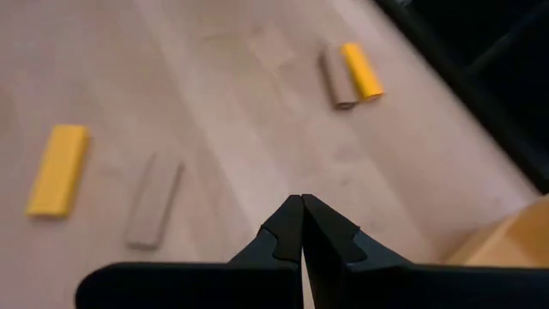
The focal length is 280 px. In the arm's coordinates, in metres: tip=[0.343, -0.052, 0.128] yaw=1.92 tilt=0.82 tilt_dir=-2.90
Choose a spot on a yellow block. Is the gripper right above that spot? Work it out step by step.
Yellow block: at (50, 202)
Spot straight below the gripper: (270, 249)
Offset right in the image: about -0.166 m
Offset up in the image: about 0.025 m
Image right, in the arm's axes = (cos(yaw), sin(yaw)) = (cos(1.92), sin(1.92)) = (-0.342, 0.940)
Image up, in the arm's axes = (-sin(yaw), cos(yaw)) = (-0.940, -0.342)
Move = offset right * image right + offset up * image up = -0.166 * (-0.342, 0.940) + 0.025 * (-0.940, -0.342) = (0.033, -0.165) m
Goal = tip + move = (0.343, -0.052) + (0.033, -0.165) = (0.376, -0.217) m
Distance to move = sqrt(0.033^2 + (-0.165)^2) = 0.168 m
Lined up (within 0.02 m)? 0.168 >= 0.02, so no
